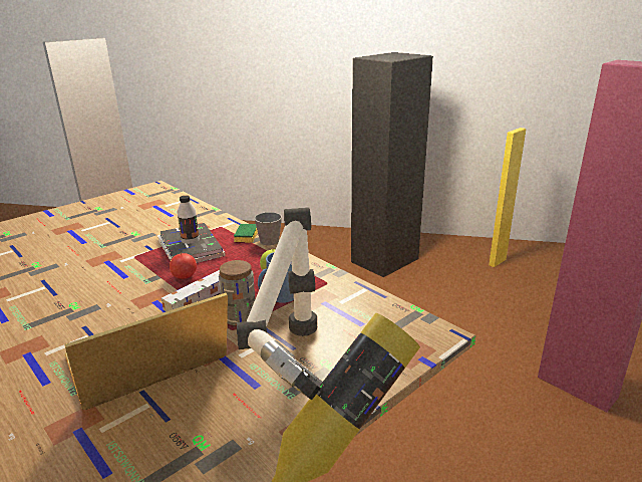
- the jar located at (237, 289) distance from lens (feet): 4.0
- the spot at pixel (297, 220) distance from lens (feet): 3.8
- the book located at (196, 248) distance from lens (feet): 5.2
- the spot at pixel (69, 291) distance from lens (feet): 4.7
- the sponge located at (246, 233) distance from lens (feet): 5.5
